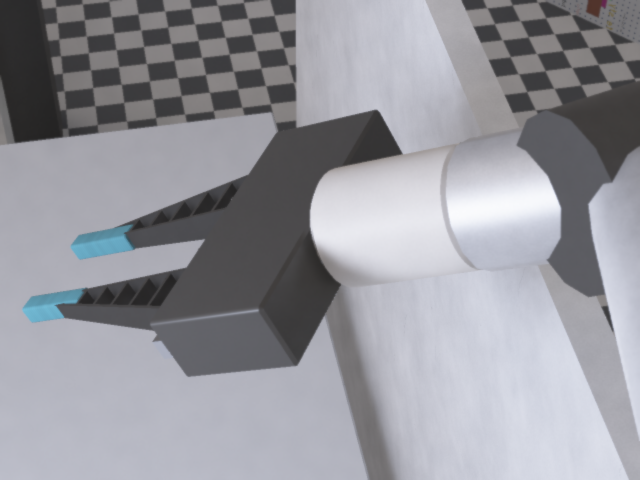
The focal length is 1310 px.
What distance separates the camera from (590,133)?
0.43m

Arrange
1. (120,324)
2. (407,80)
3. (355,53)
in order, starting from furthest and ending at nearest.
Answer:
(355,53), (407,80), (120,324)

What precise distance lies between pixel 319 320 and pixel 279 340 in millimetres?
27

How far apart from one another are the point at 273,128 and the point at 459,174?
810mm

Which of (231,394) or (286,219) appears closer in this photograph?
(286,219)

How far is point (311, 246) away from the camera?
51.9cm

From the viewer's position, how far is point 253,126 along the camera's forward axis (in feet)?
4.20

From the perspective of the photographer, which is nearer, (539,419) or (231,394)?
(539,419)

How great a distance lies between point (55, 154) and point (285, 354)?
798 mm

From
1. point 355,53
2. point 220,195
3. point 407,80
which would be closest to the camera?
point 220,195

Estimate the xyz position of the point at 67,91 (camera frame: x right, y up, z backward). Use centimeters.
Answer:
(-43.6, 25.6, -225.8)

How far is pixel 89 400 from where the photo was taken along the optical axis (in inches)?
41.34

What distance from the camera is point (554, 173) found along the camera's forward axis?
0.45m

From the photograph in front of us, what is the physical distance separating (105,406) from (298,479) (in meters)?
0.17

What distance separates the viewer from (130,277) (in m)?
1.14

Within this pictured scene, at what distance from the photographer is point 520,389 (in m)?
0.65

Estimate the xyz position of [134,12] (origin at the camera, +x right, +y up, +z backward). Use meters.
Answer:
(-0.343, 0.420, -2.416)

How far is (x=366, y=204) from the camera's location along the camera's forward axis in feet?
1.65

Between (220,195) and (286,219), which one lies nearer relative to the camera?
(286,219)

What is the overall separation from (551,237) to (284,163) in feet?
0.50

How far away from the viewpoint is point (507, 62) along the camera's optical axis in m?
2.33

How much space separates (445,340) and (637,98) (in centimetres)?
38.1

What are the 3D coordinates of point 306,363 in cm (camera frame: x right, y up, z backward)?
(-1.1, -10.2, -107.8)
